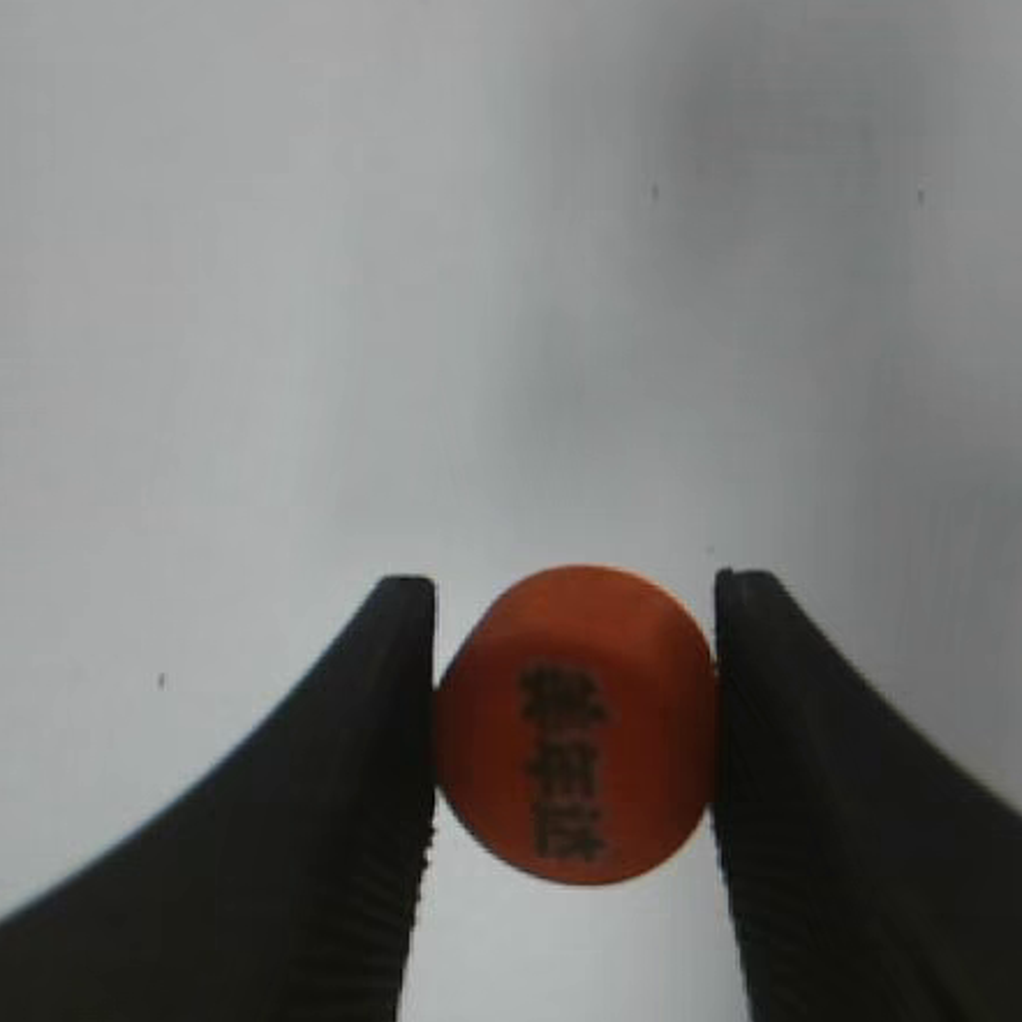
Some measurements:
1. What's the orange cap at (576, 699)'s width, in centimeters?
2.7
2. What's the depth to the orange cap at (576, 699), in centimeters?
10.4
